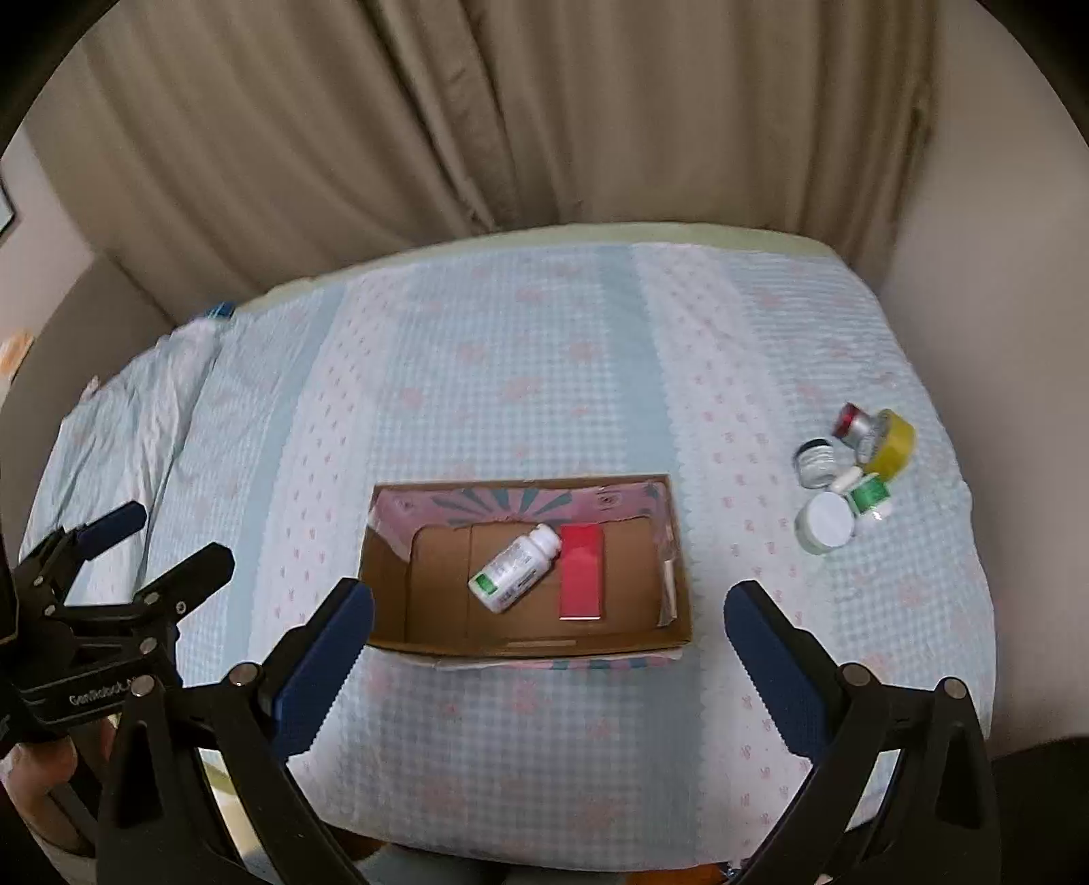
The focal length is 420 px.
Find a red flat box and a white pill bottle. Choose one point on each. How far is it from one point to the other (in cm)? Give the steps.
Red flat box: at (582, 570), depth ≈ 43.1 cm
White pill bottle: at (516, 569), depth ≈ 42.6 cm
Offset in the image plane ≈ 7.0 cm
Depth offset = 43.1 - 42.6 = 0.5 cm
Distance = sqrt(offset in the image plane^2 + depth offset^2) = sqrt(7.0^2 + 0.5^2) = 7.0 cm
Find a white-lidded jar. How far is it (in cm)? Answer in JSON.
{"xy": [825, 521], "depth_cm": 40.9}
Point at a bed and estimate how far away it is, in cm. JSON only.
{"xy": [518, 327], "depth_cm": 63.2}
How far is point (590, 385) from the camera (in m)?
0.568
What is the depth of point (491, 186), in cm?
76.0
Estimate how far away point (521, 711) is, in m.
0.394
